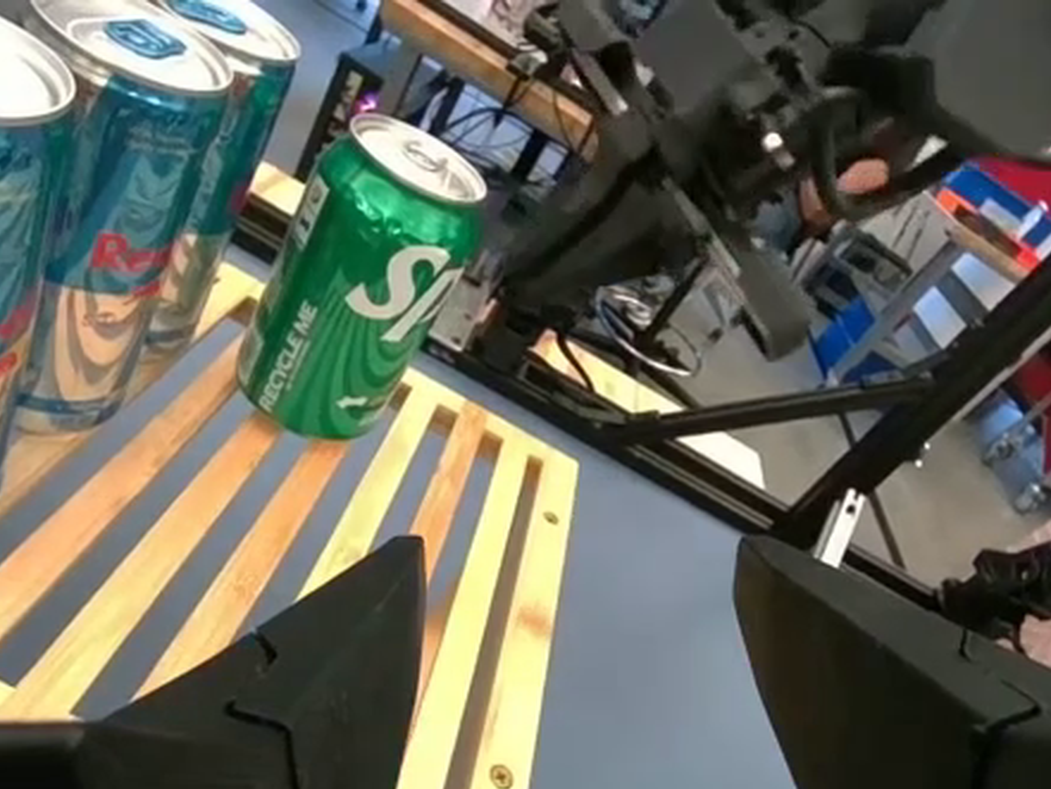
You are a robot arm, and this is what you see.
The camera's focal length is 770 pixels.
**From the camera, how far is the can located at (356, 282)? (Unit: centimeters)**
26.8 centimeters

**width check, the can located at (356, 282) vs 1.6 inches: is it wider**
yes

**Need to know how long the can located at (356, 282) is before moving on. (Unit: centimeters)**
12.5 centimeters

